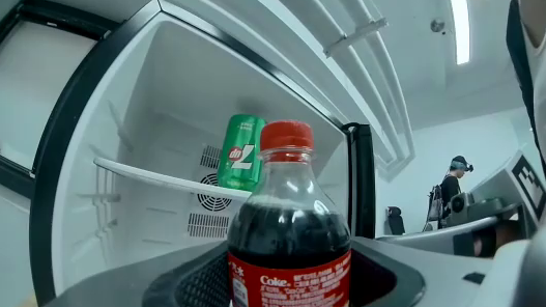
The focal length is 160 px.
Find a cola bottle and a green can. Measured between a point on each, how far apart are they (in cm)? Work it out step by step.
Cola bottle: pixel (288, 239), depth ≈ 6.5 cm
Green can: pixel (240, 165), depth ≈ 19.1 cm
Gap across the image ≈ 6.1 cm
Depth gap = 19.1 - 6.5 = 12.6 cm
Distance = √(gap across the image² + depth gap²) = √(6.1² + 12.6²) = 14.0 cm
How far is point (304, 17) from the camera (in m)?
0.680
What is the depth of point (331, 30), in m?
0.740
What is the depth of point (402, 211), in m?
2.169
